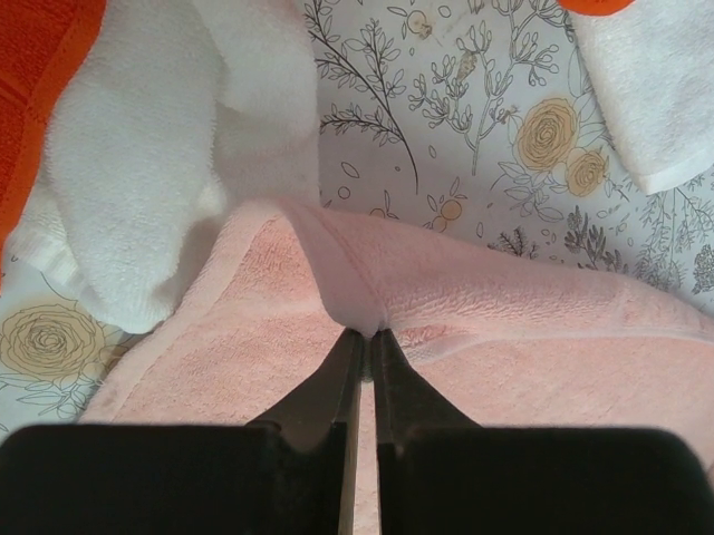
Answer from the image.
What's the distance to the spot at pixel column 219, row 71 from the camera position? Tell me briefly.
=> About 15.5 centimeters from the camera.
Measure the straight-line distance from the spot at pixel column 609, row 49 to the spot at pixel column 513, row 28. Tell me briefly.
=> Approximately 4.8 centimeters.
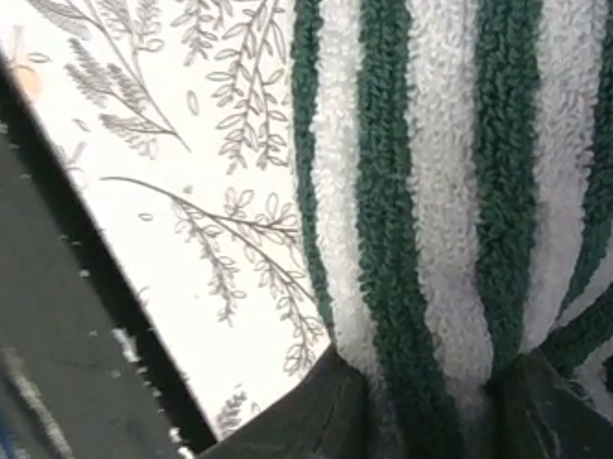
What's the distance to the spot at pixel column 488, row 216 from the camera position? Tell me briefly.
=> About 10.4 centimeters from the camera.
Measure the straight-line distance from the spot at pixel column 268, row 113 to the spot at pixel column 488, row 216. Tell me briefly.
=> Approximately 9.8 centimeters.
